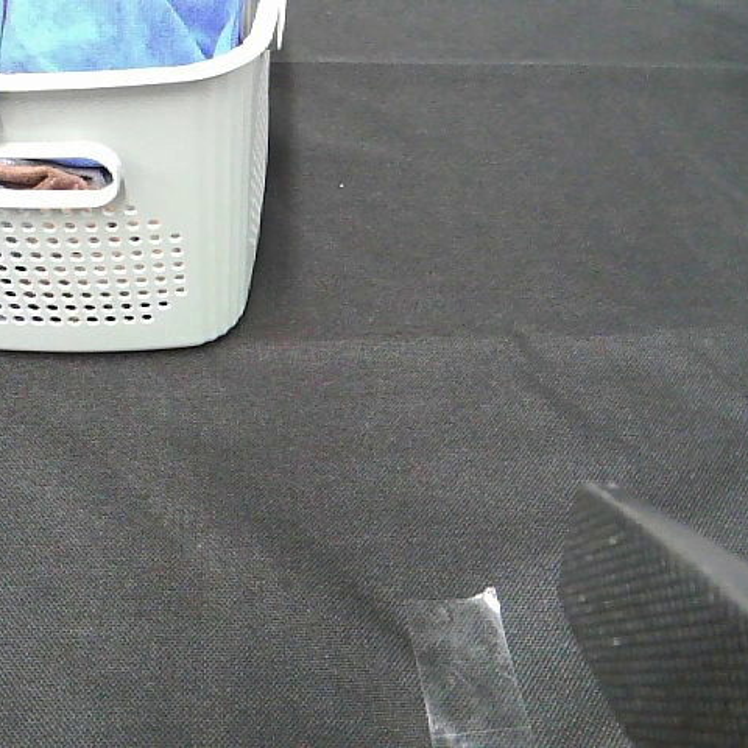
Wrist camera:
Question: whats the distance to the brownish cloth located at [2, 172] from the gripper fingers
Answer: 16.6in

